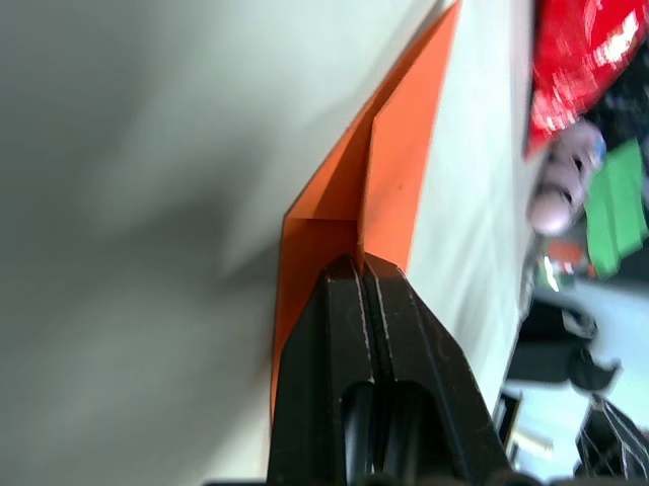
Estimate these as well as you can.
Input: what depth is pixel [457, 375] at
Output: 6.0 cm
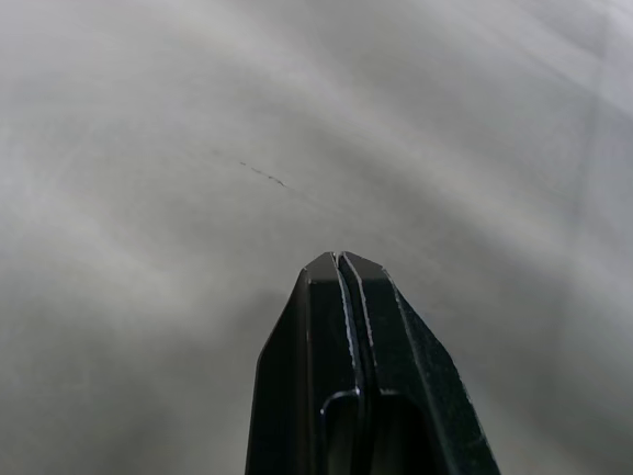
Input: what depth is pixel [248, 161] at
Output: 15.4 cm
